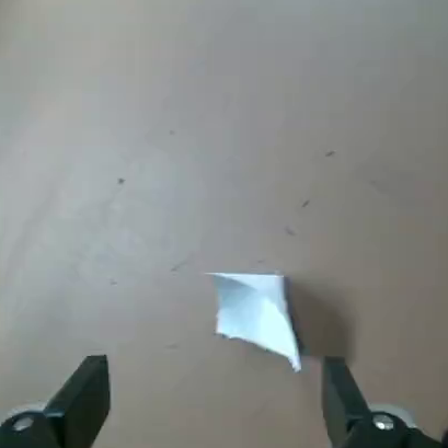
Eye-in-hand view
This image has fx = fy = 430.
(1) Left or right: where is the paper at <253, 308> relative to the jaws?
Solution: right
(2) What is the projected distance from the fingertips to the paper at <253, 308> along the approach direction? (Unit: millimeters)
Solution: 111
